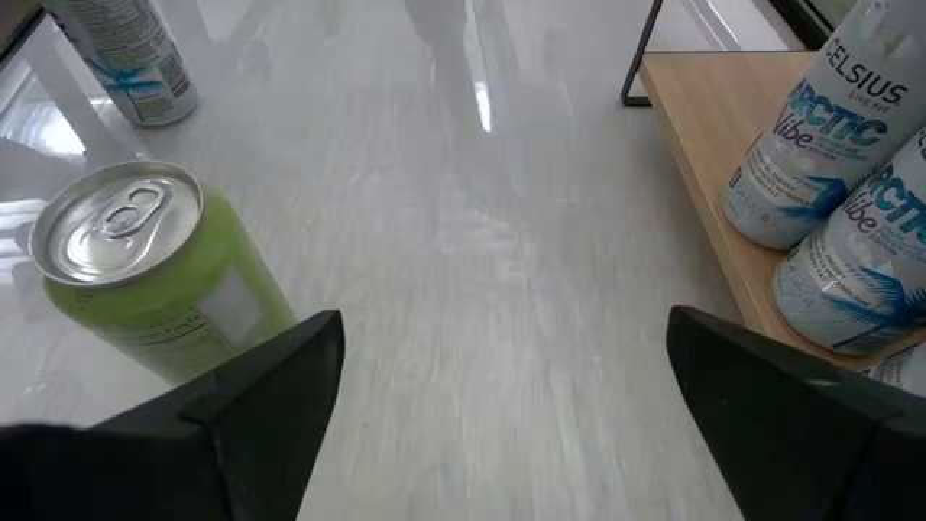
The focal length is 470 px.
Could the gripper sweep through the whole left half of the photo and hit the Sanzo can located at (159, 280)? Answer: Yes
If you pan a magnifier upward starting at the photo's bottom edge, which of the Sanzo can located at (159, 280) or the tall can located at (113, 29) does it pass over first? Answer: The Sanzo can
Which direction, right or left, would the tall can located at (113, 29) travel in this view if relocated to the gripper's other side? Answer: Right
